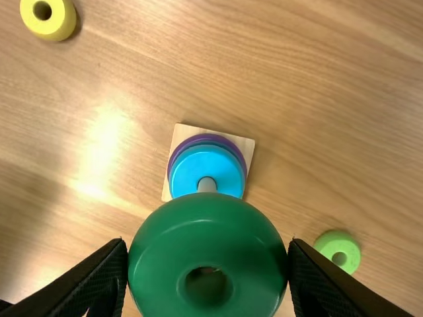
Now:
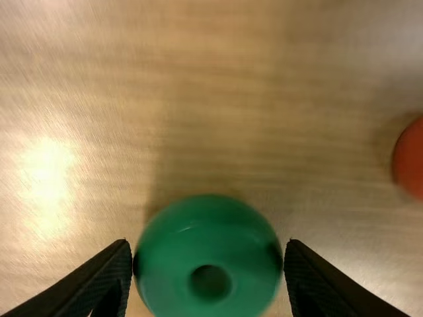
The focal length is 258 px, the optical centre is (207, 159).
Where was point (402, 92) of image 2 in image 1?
out of view
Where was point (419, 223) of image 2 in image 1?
out of view
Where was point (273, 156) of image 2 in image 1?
[415, 137]
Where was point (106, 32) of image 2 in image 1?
[377, 77]
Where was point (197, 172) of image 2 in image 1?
[385, 134]
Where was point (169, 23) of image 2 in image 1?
[398, 80]
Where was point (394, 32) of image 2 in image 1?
out of view
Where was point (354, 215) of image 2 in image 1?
out of view
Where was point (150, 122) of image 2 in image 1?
[377, 111]
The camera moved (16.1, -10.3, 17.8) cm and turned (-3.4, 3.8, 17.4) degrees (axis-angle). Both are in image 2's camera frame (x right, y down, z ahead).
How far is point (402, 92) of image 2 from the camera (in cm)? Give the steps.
In image 1: out of view, so can't triangulate
Depth by eye: about 10.8 cm
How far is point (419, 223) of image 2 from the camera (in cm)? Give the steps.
In image 1: out of view, so can't triangulate
Depth by eye: about 12.5 cm
